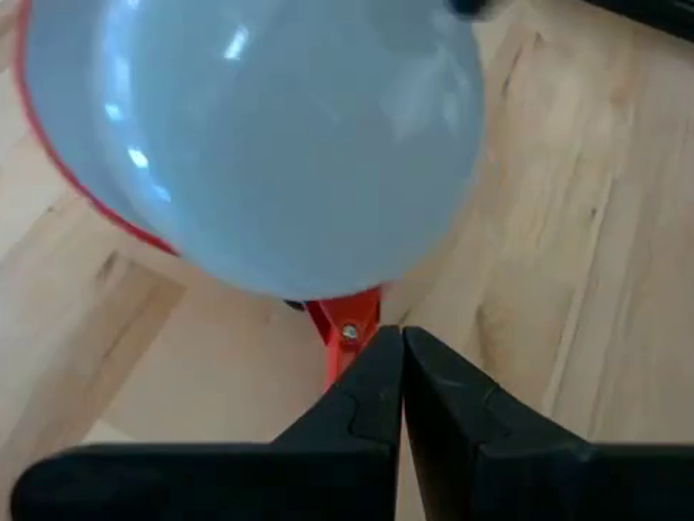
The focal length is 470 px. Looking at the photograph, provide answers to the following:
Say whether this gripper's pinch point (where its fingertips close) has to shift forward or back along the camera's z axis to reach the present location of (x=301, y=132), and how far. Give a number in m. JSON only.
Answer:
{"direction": "back", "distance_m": 0.026}

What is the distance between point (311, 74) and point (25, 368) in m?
0.215

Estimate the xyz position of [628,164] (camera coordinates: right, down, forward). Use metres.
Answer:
(0.185, -0.063, 0.301)

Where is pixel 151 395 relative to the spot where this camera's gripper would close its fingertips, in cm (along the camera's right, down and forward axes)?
(-10.4, 4.3, 10.9)

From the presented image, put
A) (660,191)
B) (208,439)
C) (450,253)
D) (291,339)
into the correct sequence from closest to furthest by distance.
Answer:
(208,439), (291,339), (450,253), (660,191)

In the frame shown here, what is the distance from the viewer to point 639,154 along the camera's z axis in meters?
0.306

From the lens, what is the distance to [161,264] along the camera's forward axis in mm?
247

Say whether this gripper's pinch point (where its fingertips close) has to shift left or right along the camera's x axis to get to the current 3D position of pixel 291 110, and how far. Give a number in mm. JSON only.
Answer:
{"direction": "left", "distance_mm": 23}

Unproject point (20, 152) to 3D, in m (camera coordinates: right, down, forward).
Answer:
(-0.186, -0.062, 0.271)

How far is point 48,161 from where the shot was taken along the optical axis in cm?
26.9

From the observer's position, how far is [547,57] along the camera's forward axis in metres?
0.341

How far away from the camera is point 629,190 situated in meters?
0.292

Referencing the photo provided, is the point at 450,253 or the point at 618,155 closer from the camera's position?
the point at 450,253

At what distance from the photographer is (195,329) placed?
0.765 ft

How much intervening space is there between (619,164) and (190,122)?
305 millimetres

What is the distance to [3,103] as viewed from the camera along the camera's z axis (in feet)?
0.936

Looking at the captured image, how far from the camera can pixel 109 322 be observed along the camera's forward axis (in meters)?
0.232

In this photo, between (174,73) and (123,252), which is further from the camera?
(123,252)

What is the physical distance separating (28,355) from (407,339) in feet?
0.681

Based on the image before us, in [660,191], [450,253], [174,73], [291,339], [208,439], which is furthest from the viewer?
[660,191]

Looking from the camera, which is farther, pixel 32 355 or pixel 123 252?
pixel 123 252

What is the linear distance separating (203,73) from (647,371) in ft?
0.850

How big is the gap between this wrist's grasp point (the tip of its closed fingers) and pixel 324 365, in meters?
0.127

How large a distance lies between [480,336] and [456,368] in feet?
0.559

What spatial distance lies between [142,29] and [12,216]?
0.227 m

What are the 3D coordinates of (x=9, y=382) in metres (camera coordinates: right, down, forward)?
(-0.154, 0.056, 0.216)

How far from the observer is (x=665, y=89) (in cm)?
33.6
